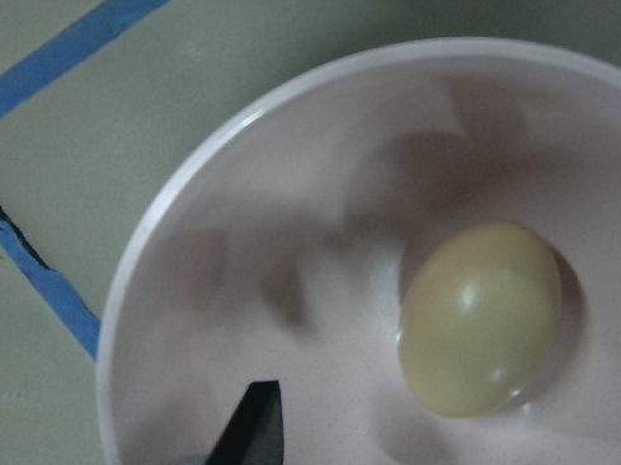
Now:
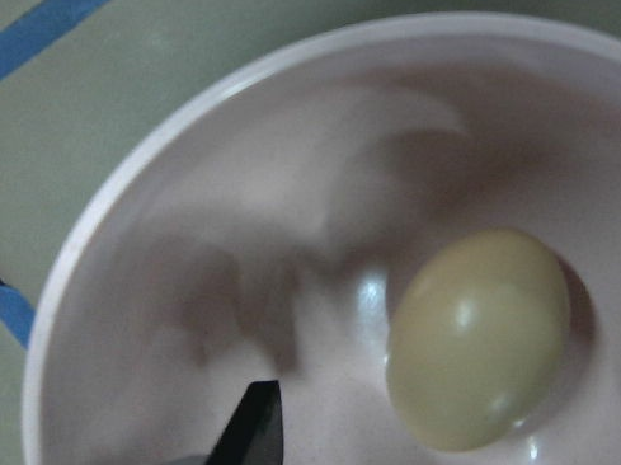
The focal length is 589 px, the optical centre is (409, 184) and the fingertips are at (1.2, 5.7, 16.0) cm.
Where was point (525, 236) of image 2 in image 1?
[521, 228]
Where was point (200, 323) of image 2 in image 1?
[234, 304]
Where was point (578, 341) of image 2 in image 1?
[568, 321]
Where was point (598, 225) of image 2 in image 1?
[586, 219]
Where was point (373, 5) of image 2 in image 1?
[386, 18]
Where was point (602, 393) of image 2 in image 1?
[590, 367]
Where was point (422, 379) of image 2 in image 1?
[431, 350]
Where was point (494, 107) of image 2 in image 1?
[494, 113]
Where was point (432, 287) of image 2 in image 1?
[440, 272]
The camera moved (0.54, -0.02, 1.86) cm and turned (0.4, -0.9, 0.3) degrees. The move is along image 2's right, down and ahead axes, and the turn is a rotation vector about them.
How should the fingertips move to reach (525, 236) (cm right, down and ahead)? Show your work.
Match in image 1: (521, 228)
Lens distortion: small
Without the rotation = (521, 228) rotated by (-0.4, 0.9, -0.3) degrees = (531, 232)
Shift in x = 531 - 525 = 6 px, too small to triangulate
Depth by eye ≈ 14.8 cm
Right of the camera = (x - centre x) × depth / focal length = (525 - 409) × 14.8 / 589 = 2.9 cm
Down from the camera = (y - centre y) × depth / focal length = (236 - 184) × 14.8 / 589 = 1.3 cm
Offset = (right, down, depth) - fingertips = (2.9, 1.3, 14.8) - (1.2, 5.7, 16.0) = (1.7, -4.4, -1.2) cm
Between the fingers? no
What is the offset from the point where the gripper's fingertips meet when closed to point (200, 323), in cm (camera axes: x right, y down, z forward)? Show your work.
Match in image 1: (234, 304)
Lens distortion: small
Without the rotation = (234, 304) rotated by (-0.4, 0.9, -0.3) degrees = (244, 309)
Shift in x = 244 - 200 = 44 px
Pixels from centre = 244 - 409 = -165 px
Depth = (focal length × move right - pixels from centre × move ahead) / shift = (589 × 0.54 - (-165) × 1.86) / 44 = (318.06 - (-306.9)) / 44 = 624.96 / 44 = 14.2 cm
Right of the camera = (x - centre x) × depth / focal length = (200 - 409) × 14.2 / 589 = -5.0 cm
Down from the camera = (y - centre y) × depth / focal length = (323 - 184) × 14.2 / 589 = 3.4 cm
Offset = (right, down, depth) - fingertips = (-5.0, 3.4, 14.2) - (1.2, 5.7, 16.0) = (-6.2, -2.3, -1.8) cm
Between the fingers? no
